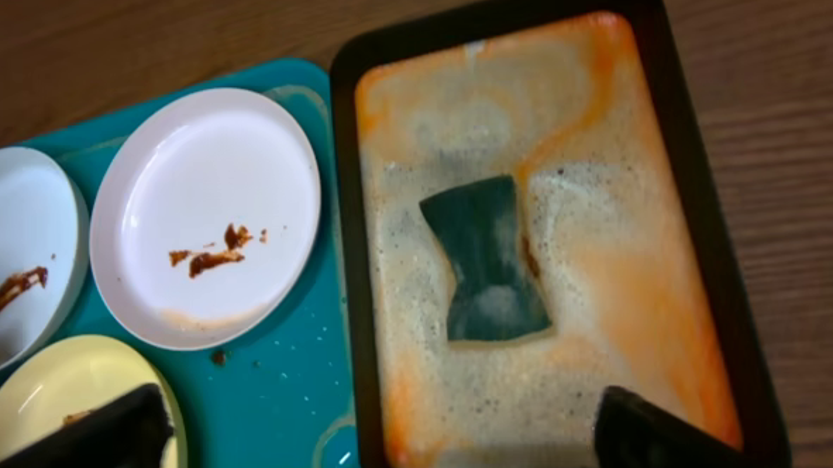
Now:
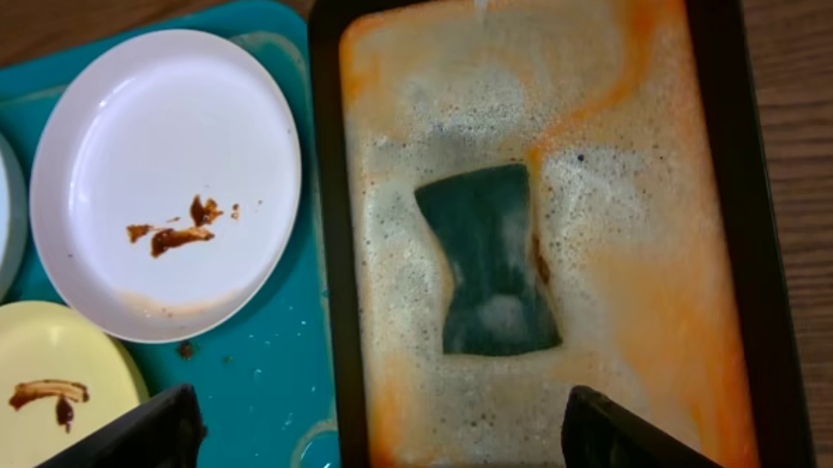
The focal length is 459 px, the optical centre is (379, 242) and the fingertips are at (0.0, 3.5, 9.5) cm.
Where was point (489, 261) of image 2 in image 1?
[484, 257]
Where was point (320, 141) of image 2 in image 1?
[340, 169]
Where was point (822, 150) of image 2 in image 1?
[767, 157]
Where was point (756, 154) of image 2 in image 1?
[703, 163]
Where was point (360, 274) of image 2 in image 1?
[374, 278]
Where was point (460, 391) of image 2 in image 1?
[465, 379]
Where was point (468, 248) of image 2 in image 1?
[466, 248]
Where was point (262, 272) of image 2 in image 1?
[286, 286]
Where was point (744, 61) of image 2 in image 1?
[684, 91]
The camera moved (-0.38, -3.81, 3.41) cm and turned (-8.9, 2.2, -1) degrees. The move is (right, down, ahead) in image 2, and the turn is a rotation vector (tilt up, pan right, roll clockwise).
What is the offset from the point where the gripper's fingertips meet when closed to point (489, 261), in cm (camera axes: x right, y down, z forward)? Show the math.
In image 1: (484, 257)
Lens distortion: small
Without the rotation = (484, 257) rotated by (8.9, -2.2, 1) degrees = (467, 187)
Shift in y = 187 - 261 = -74 px
Pixels from centre = 187 - 242 = -55 px
Depth = (focal length × move down - pixels from centre × move ahead) / shift = (459 × (-3.81) - (-55) × 3.41) / (-74) = (-1748.79 - (-187.55)) / (-74) = -1561.24 / (-74) = 21.1 cm
Right of the camera = (x - centre x) × depth / focal length = (489 - 379) × 21.1 / 459 = 5.1 cm
Down from the camera = (y - centre y) × depth / focal length = (261 - 242) × 21.1 / 459 = 0.9 cm
From the fingertips = (right, down, depth) - fingertips = (5.1, 0.9, 21.1) - (0.0, 3.5, 9.5) = (5.1, -2.6, 11.6) cm
Is that point where the fingertips would close? no
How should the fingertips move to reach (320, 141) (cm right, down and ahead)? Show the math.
In image 1: (340, 169)
Lens distortion: small
Without the rotation = (340, 169) rotated by (8.9, -2.2, 1) degrees = (322, 92)
Shift in y = 92 - 141 = -49 px
Pixels from centre = 92 - 242 = -150 px
Depth = (focal length × move down - pixels from centre × move ahead) / shift = (459 × (-3.81) - (-150) × 3.41) / (-49) = (-1748.79 - (-511.5)) / (-49) = -1237.29 / (-49) = 25.3 cm
Right of the camera = (x - centre x) × depth / focal length = (320 - 379) × 25.3 / 459 = -3.3 cm
Down from the camera = (y - centre y) × depth / focal length = (141 - 242) × 25.3 / 459 = -5.6 cm
From the fingertips = (right, down, depth) - fingertips = (-3.3, -5.6, 25.3) - (0.0, 3.5, 9.5) = (-3.3, -9.1, 15.8) cm
Is that point where the fingertips would close? no
